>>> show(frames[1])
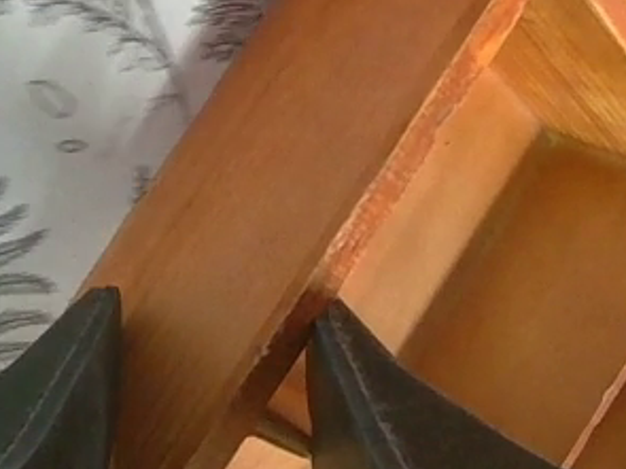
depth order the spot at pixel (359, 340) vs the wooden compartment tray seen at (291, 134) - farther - The wooden compartment tray seen at (291, 134)
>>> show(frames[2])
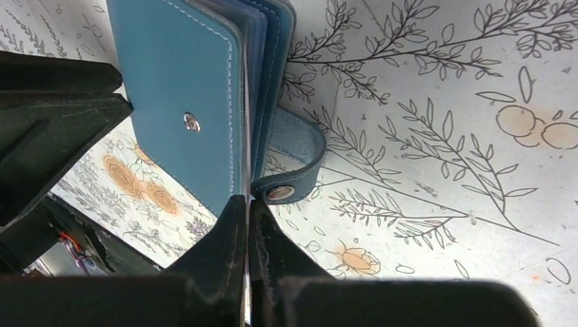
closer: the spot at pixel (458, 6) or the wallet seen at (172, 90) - The spot at pixel (458, 6)
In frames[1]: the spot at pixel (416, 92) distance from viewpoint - 135 millimetres
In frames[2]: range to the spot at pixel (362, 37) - 120 millimetres
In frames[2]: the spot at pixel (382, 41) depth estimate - 118 millimetres
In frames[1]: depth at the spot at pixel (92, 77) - 150 millimetres
